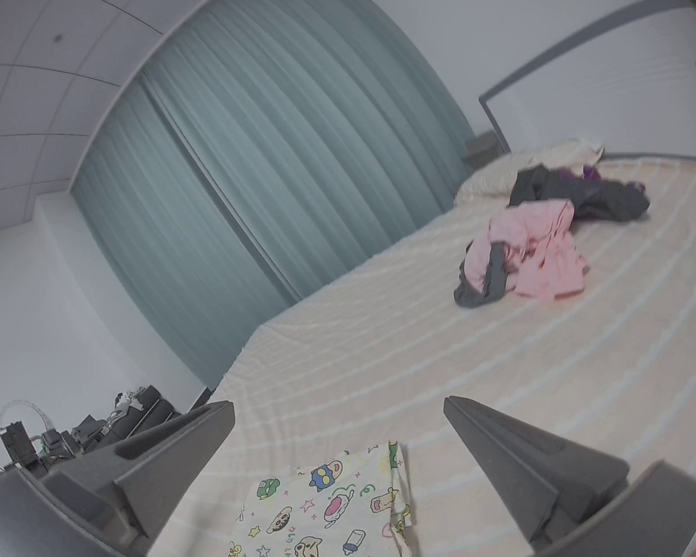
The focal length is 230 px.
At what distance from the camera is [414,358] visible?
0.459 m

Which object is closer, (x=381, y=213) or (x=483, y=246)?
(x=483, y=246)

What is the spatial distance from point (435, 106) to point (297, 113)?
36.88 inches

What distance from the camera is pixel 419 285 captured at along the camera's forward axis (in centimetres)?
72.2

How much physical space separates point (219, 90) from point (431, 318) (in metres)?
1.983

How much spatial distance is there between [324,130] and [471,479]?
171.2cm

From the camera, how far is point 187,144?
1.380 meters

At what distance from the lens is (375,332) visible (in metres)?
0.641

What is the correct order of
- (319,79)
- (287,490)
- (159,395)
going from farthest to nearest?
1. (159,395)
2. (319,79)
3. (287,490)

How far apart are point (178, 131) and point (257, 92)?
70.5cm

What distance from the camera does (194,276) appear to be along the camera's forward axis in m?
1.724

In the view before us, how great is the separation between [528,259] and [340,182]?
50.97 inches

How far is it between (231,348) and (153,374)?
2.863 ft

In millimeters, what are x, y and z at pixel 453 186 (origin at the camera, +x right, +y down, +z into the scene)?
(769, -670, 1549)

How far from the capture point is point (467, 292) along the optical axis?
51.7cm

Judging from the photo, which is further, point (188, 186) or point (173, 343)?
point (173, 343)

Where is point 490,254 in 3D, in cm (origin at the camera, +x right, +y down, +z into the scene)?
(33.1, -5.8, 49.3)

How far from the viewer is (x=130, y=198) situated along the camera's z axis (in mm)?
1501

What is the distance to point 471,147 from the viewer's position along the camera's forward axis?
1.368 m

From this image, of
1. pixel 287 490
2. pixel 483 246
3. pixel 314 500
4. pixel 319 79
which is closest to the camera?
pixel 314 500

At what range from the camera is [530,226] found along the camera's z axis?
0.462 metres

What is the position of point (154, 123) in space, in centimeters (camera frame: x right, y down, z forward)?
(-154.5, -129.0, 130.2)

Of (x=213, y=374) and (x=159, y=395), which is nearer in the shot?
(x=159, y=395)
